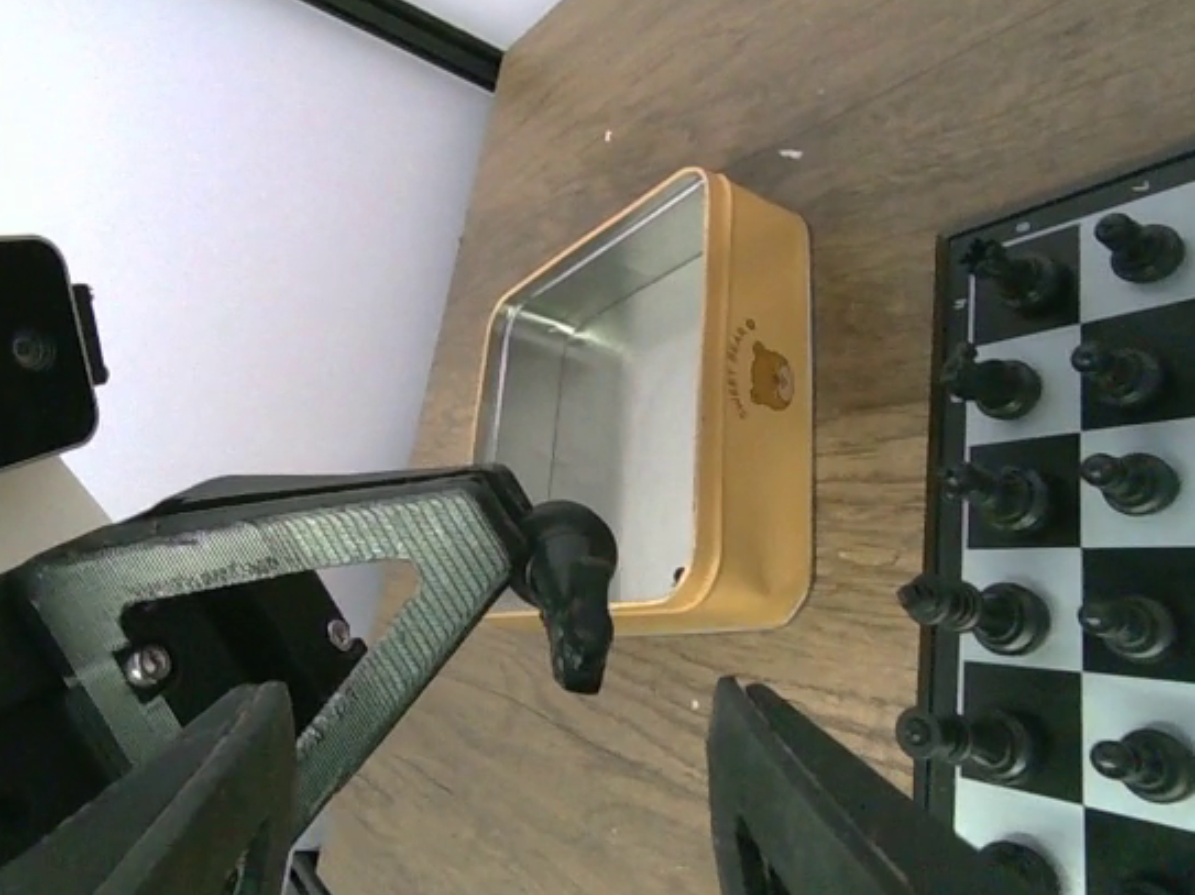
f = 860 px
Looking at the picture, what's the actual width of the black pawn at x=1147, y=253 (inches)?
0.6in

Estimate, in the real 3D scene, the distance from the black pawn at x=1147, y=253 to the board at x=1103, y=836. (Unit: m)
0.144m

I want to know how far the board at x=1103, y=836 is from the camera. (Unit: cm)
20.1cm

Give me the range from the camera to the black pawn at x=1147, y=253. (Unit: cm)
21.8cm

